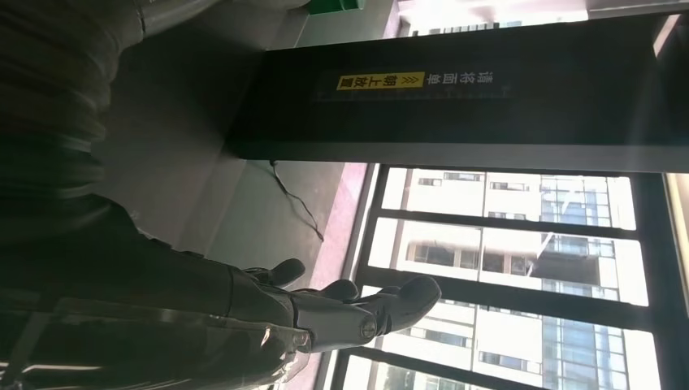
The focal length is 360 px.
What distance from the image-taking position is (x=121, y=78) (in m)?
0.275
